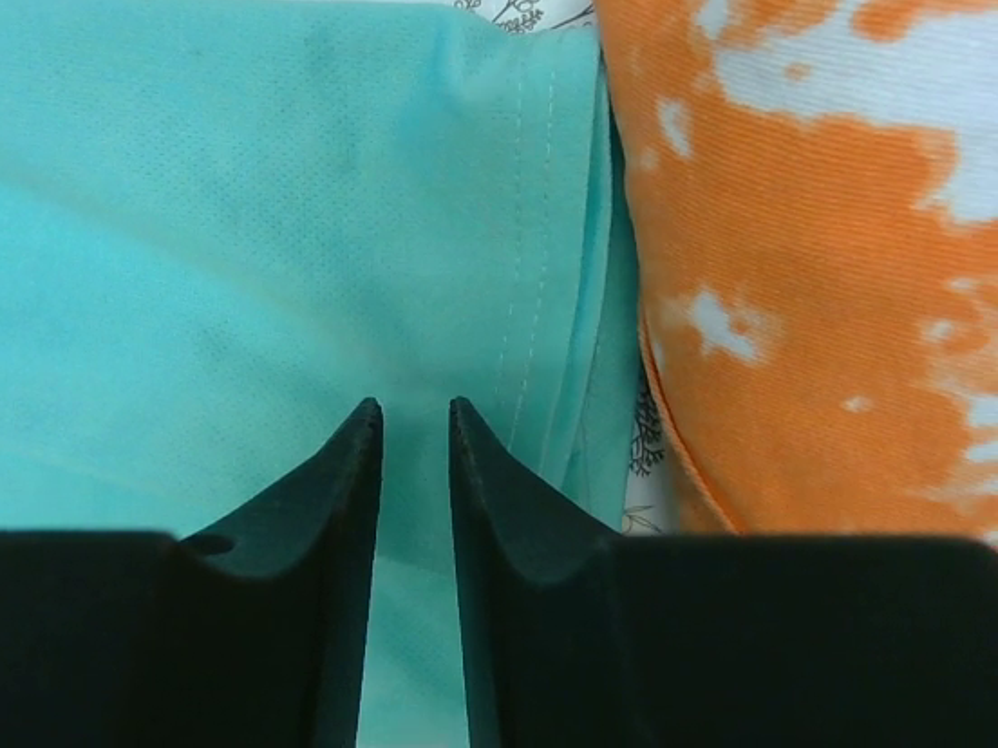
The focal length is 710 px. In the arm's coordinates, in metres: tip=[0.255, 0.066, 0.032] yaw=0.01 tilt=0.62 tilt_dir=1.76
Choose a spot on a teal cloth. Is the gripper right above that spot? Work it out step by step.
Teal cloth: pixel (156, 228)
Going straight down, the gripper lands at: (424, 383)
Offset right in the picture ≈ -0.062 m
Offset up in the picture ≈ 0.036 m
Picture right, in the arm's axes = (cos(yaw), sin(yaw)) = (cos(0.01), sin(0.01)) = (1.000, 0.010)
Picture up, in the arm's axes = (-sin(yaw), cos(yaw)) = (-0.010, 1.000)
Move = offset right × picture right + offset up × picture up = -0.062 × (1.000, 0.010) + 0.036 × (-0.010, 1.000) = (-0.062, 0.035) m
Goal = tip + move = (0.255, 0.066) + (-0.062, 0.035) = (0.193, 0.101) m
Length of the move = √((-0.062)² + 0.035²) = 0.071 m
Lined up (within 0.02 m)? 0.071 ≥ 0.02, so no
